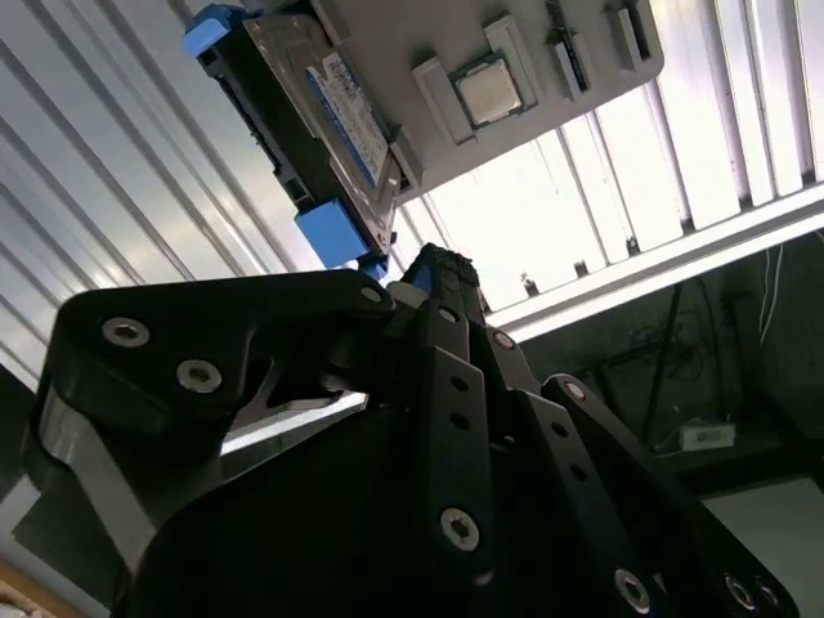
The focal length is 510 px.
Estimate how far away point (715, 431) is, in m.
1.546
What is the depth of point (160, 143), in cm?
35.4
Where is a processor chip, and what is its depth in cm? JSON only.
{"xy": [487, 89], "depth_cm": 31.0}
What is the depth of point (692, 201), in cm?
35.8
